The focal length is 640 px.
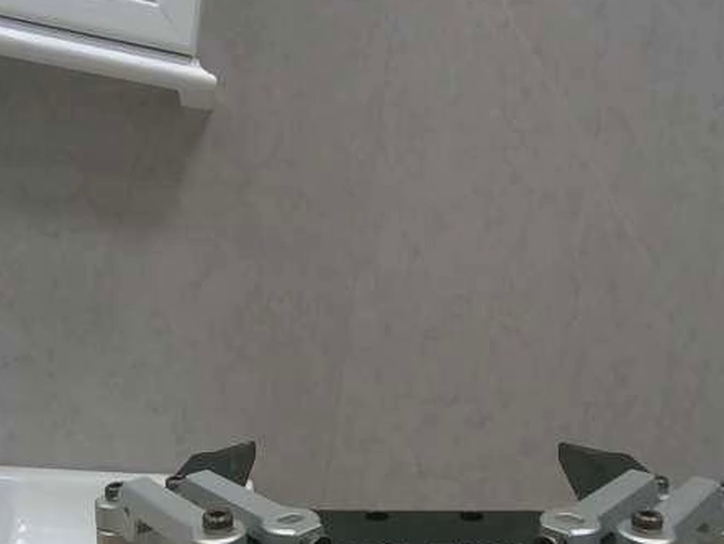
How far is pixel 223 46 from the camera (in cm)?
60.8

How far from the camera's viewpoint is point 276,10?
24.20 inches

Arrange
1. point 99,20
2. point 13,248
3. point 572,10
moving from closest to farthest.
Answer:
point 99,20 → point 13,248 → point 572,10

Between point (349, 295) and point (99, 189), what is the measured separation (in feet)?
0.847

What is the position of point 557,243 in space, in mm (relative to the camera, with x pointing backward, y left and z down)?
(-704, -217, -32)

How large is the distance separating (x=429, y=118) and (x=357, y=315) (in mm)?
214

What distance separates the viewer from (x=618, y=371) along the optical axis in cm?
73.9

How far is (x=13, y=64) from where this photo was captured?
568 mm

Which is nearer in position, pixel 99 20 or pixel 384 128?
pixel 99 20

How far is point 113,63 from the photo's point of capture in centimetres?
49.2

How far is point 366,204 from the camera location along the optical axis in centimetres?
65.4

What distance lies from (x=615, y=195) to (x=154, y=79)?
0.494 m

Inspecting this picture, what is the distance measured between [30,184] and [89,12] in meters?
0.178

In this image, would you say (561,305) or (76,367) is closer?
(76,367)

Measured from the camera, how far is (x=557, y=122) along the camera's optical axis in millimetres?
688

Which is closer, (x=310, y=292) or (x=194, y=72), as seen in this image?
(x=194, y=72)

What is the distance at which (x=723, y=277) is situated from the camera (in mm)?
757

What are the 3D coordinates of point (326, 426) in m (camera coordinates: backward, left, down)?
(-0.669, 0.037, 0.164)

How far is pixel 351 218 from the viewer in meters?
0.652

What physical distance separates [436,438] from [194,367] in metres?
0.273

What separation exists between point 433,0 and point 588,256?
0.320m

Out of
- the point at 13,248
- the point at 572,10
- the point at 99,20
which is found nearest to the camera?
the point at 99,20

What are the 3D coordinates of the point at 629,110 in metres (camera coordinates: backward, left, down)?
(-0.705, -0.296, -0.178)
